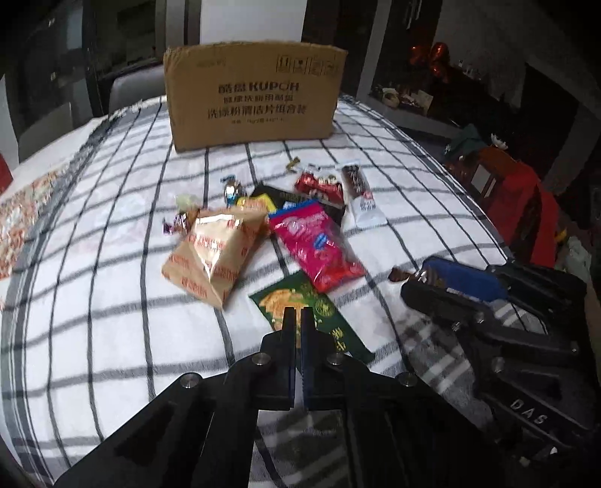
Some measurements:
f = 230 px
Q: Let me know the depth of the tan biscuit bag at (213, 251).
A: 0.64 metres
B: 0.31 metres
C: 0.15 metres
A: C: 0.15 metres
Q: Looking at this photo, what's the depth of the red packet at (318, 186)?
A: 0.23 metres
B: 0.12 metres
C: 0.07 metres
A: A: 0.23 metres
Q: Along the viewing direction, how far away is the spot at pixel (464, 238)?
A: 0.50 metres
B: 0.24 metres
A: B: 0.24 metres
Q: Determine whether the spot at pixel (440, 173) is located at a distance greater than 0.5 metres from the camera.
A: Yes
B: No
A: B: No
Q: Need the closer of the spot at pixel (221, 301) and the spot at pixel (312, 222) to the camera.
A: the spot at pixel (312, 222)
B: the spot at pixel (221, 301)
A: B: the spot at pixel (221, 301)
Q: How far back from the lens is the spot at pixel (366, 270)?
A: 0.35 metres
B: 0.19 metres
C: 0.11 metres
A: B: 0.19 metres
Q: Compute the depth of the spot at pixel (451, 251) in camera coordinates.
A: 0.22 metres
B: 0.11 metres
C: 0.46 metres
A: A: 0.22 metres
